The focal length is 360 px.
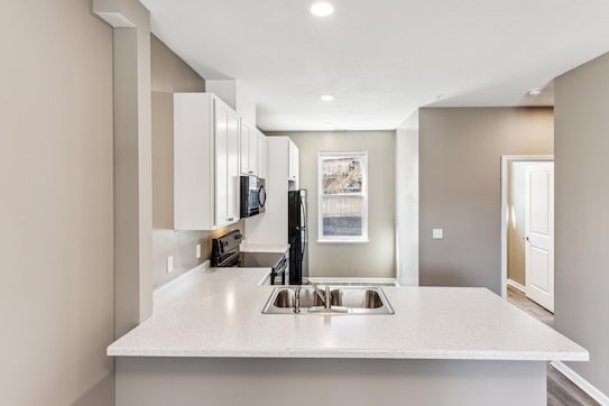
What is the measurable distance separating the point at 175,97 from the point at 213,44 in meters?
0.43

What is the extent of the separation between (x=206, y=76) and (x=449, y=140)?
289 centimetres

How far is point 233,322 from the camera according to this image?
74.7 inches

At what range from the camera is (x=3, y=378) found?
1.28m

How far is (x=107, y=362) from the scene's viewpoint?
70.7 inches

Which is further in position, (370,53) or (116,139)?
(370,53)

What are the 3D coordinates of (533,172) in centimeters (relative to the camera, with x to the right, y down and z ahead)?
(340, -46, 511)

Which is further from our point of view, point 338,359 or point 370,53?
point 370,53

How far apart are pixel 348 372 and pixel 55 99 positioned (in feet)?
5.69

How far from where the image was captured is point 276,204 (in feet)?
14.1

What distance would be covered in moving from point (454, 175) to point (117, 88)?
3734 millimetres

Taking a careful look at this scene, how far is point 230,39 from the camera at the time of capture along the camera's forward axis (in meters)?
2.29

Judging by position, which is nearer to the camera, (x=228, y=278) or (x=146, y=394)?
(x=146, y=394)

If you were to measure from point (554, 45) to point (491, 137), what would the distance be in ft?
6.56

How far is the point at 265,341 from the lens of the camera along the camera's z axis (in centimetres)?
163

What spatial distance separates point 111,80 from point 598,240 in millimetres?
3396

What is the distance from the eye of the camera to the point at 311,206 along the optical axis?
6050 millimetres

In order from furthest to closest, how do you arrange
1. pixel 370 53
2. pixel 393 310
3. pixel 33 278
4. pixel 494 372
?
pixel 370 53, pixel 393 310, pixel 494 372, pixel 33 278

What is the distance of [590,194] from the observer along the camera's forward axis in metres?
2.68

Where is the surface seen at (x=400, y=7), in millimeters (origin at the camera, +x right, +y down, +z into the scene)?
(513, -1038, 1836)

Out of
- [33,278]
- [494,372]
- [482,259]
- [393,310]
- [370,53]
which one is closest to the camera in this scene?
[33,278]

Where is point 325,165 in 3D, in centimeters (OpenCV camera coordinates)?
(37, -64, 603)

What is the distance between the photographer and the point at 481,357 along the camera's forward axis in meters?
1.49
